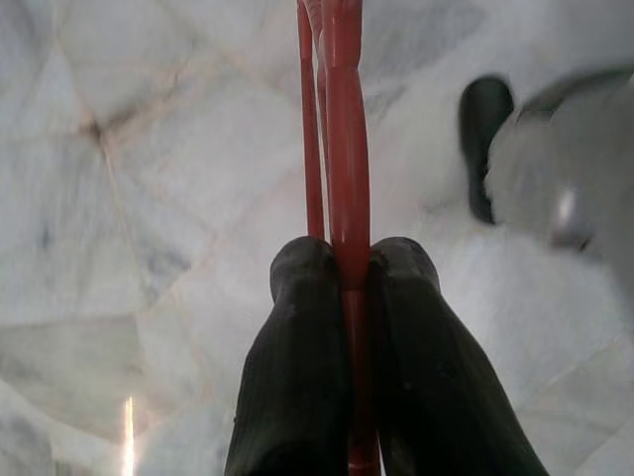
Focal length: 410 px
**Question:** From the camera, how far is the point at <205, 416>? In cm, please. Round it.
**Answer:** 74

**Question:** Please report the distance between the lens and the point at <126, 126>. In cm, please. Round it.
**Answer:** 64

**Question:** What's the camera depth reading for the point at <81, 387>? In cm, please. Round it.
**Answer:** 80

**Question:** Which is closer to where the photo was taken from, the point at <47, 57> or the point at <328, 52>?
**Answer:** point at <328, 52>

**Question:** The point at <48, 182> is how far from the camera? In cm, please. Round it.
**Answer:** 70

